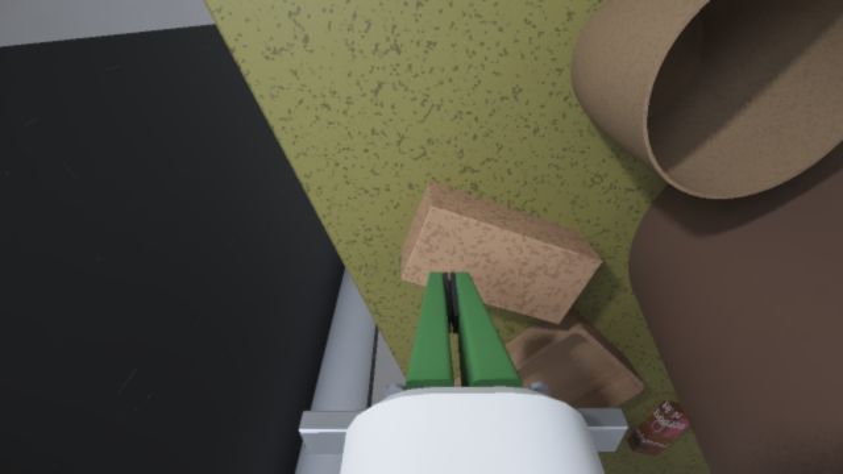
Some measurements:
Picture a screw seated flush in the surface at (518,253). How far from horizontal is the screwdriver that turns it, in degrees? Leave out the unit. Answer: 90
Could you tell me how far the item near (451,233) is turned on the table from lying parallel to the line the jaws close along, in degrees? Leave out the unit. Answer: 21
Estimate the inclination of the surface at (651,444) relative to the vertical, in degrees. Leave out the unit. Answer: 89
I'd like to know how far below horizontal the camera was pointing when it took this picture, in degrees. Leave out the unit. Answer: 60
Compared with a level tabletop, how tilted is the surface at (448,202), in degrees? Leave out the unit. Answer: 90
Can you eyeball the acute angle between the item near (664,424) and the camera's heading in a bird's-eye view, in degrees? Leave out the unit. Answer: 23
